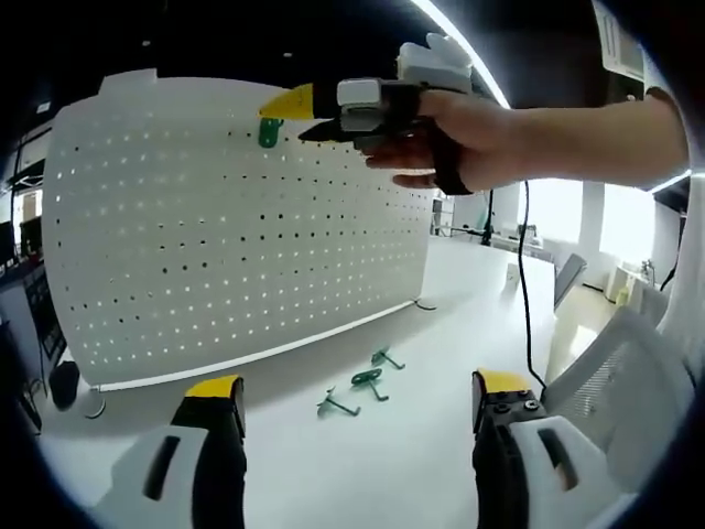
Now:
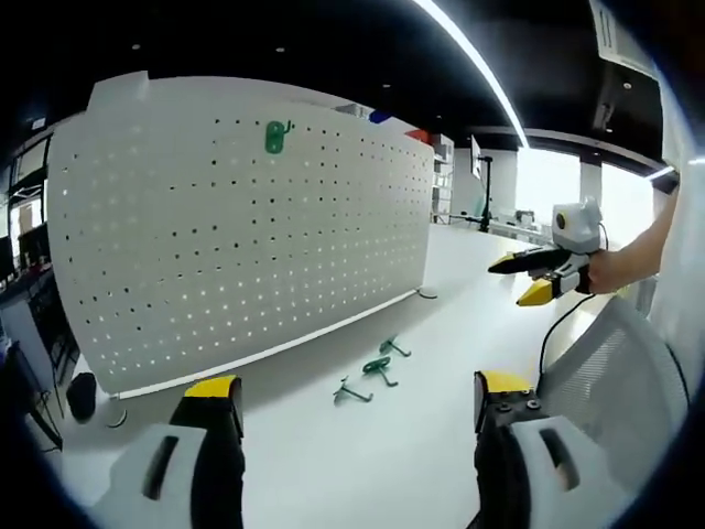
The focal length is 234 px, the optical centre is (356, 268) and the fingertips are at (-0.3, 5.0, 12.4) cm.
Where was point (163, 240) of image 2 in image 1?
[153, 231]
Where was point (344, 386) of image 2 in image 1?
[330, 398]
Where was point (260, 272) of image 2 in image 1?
[249, 271]
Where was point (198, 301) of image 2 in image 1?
[182, 297]
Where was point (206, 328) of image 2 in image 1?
[189, 327]
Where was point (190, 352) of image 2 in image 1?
[171, 349]
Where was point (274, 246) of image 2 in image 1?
[266, 245]
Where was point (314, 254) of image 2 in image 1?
[306, 256]
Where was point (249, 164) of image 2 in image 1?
[242, 158]
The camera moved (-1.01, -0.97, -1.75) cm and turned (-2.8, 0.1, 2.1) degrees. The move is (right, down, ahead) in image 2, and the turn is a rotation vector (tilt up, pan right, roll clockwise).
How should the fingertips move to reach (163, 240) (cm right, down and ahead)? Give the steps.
Same point in image 1: (153, 231)
Lens distortion: too large to triangulate
Depth ≈ 19.5 cm
Right of the camera ≈ -21.7 cm
Down from the camera ≈ -3.2 cm
Offset = (right, down, depth) − fingertips = (-21.7, -3.2, 19.5) − (-0.3, 5.0, 12.4) = (-21.4, -8.2, 7.1) cm
Would the fingertips close on that exact spot? no
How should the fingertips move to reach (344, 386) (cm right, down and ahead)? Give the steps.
Same point in image 1: (330, 398)
Lens distortion: too large to triangulate
Depth ≈ 28.5 cm
Right of the camera ≈ -1.5 cm
Down from the camera ≈ 15.8 cm
Offset = (right, down, depth) − fingertips = (-1.5, 15.8, 28.5) − (-0.3, 5.0, 12.4) = (-1.2, 10.8, 16.1) cm
Would the fingertips close on that exact spot? no
